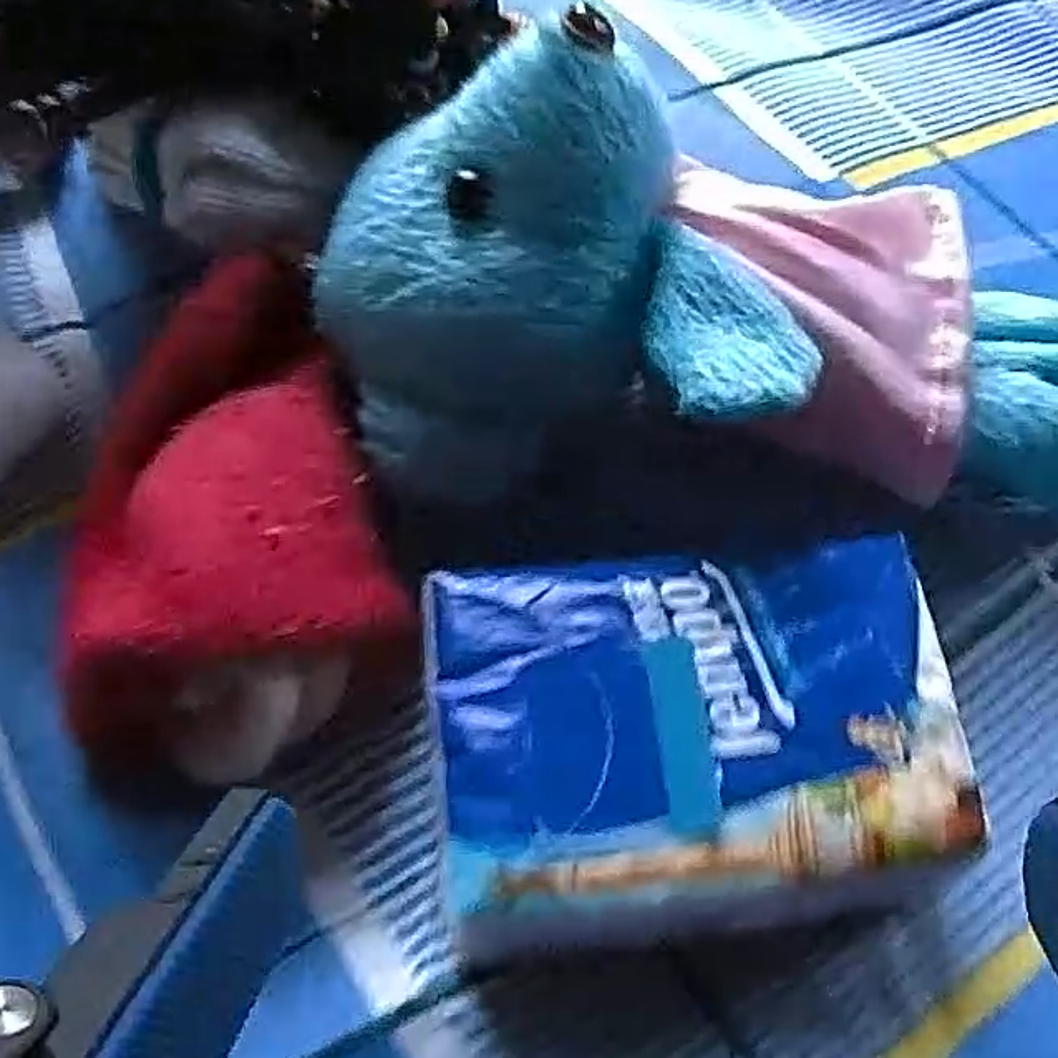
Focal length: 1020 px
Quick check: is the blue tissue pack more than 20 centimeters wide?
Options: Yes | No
No
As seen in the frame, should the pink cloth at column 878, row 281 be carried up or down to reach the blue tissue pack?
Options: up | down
down
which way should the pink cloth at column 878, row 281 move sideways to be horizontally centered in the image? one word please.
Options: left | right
left
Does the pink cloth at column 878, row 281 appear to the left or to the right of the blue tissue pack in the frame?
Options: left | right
right
